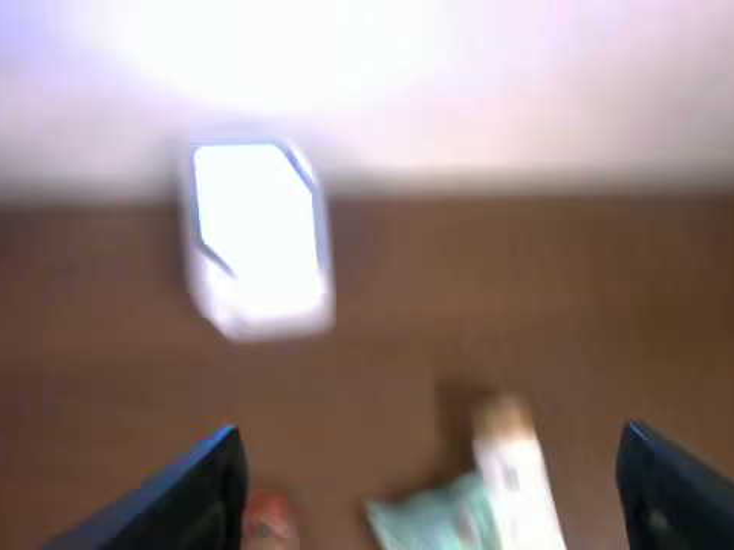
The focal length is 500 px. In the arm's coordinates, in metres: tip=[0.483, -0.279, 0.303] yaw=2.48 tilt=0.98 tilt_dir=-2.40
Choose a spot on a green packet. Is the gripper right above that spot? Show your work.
Green packet: at (442, 520)
Going straight down, the gripper lands at: (334, 520)
Error right in the image ≈ 0.073 m
Error up in the image ≈ 0.000 m
Image right, in the arm's axes = (cos(yaw), sin(yaw)) = (cos(2.48), sin(2.48)) = (-0.789, 0.614)
Image up, in the arm's axes = (-sin(yaw), cos(yaw)) = (-0.614, -0.789)
Move = error right * image right + error up * image up = 0.073 * (-0.789, 0.614) + 0.000 * (-0.614, -0.789) = (-0.058, 0.045) m
Target = tip + move = (0.483, -0.279) + (-0.058, 0.045) = (0.425, -0.234) m
Distance to move = sqrt((-0.058)^2 + 0.045^2) = 0.073 m
Lined up (within 0.02 m)? 0.073 >= 0.02, so no
